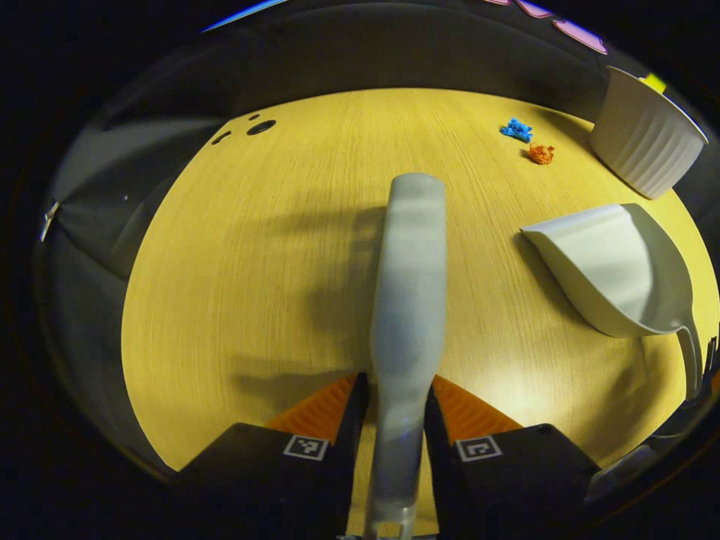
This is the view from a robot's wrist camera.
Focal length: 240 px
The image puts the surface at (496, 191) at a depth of 7.8 inches.
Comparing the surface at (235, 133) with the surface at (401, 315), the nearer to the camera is the surface at (401, 315).
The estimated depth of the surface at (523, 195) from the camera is 7.6 inches.
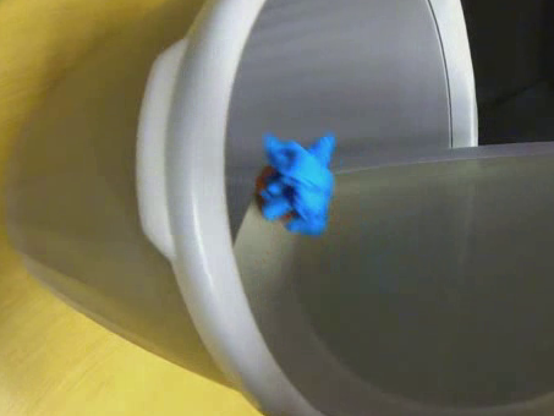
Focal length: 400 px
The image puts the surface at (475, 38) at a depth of 10.0 inches.
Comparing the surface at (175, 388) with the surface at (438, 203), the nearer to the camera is the surface at (438, 203).
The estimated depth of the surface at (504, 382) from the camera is 4.8 inches.
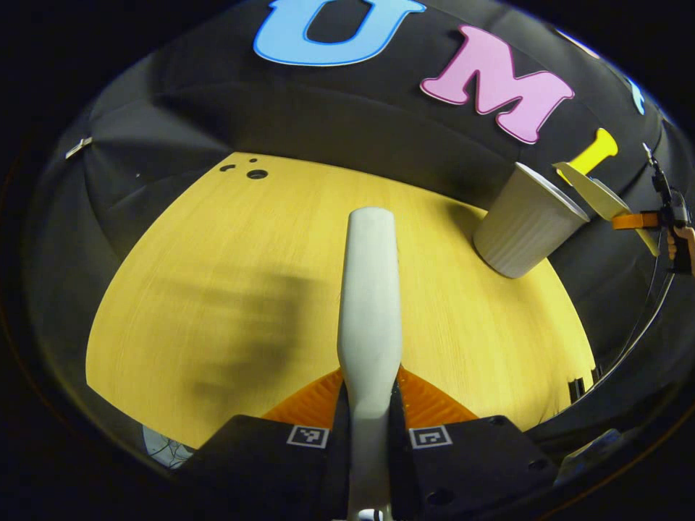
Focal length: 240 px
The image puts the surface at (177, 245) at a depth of 12.6 inches.
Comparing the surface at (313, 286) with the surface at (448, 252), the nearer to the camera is the surface at (313, 286).
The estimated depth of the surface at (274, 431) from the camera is 2.5 inches.
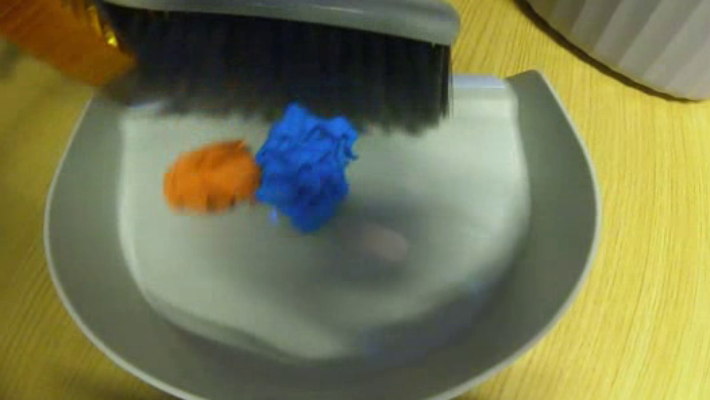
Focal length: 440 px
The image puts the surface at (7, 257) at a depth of 6.3 inches.
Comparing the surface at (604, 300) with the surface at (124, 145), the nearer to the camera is the surface at (604, 300).
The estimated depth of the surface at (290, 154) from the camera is 7.1 inches.
